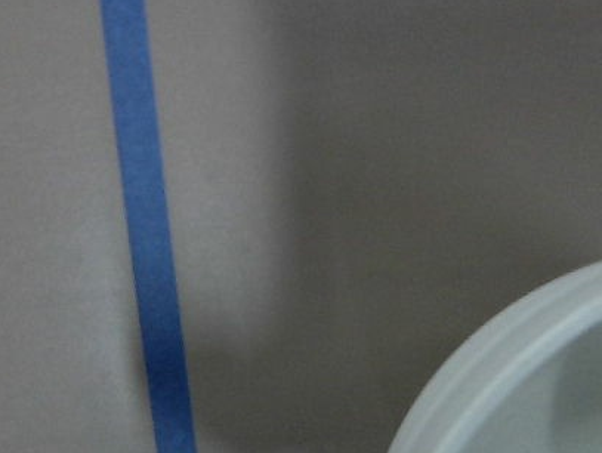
Along the viewing direction, how far away is pixel (556,153), in centimeters?
17.9 centimeters

From the camera, how far is pixel (382,162), in centimeters?
17.6 centimeters

How far from pixel (153,218) is pixel (556,153), in centimeters?
10.5 centimeters

Pixel (59,435): more than 28 centimeters from the lens or not?
Nope

Tell me the distance from the camera to pixel (249,230). Answer in centimeters.
17.6 centimeters

depth of pixel (153,218)
Answer in centimeters.
17.4 centimeters

Camera-to-pixel (255,221) range, in centimeters?
17.5 centimeters

Tell me the distance from the viewpoint to pixel (89,48). Answer in centimeters.
16.9 centimeters

